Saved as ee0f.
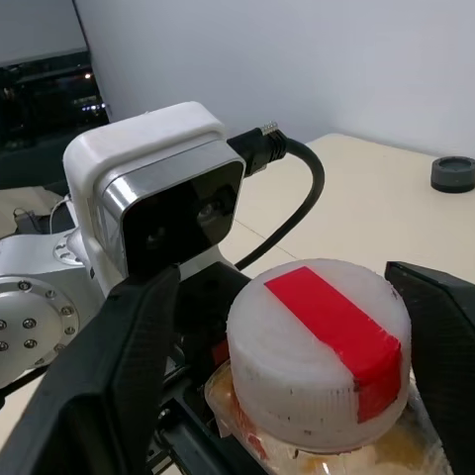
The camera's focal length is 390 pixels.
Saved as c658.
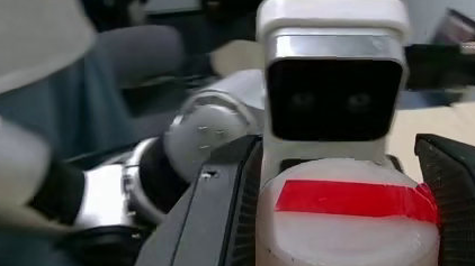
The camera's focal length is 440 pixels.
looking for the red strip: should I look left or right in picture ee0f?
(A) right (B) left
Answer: (A)
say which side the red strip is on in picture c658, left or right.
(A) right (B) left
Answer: (A)
